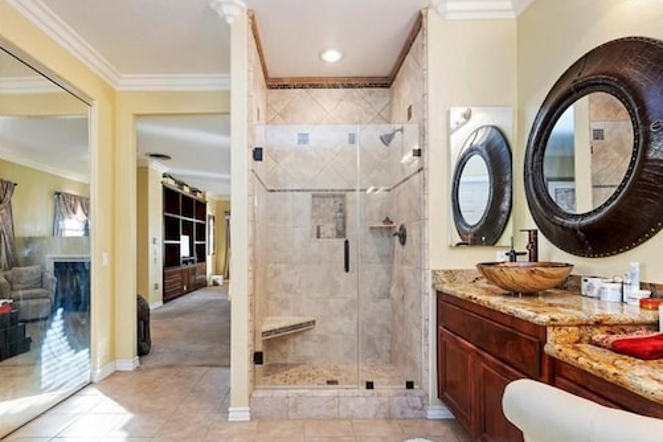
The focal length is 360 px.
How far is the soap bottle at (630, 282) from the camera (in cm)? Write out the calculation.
Edge pixels: (632, 261), (632, 304)
Real size ≈ 18.3 cm
Size in the image = 304 - 261 = 43 px
Depth = focal length * real size / size in the image = 360 * 18.3 / 43 = 153.2 cm
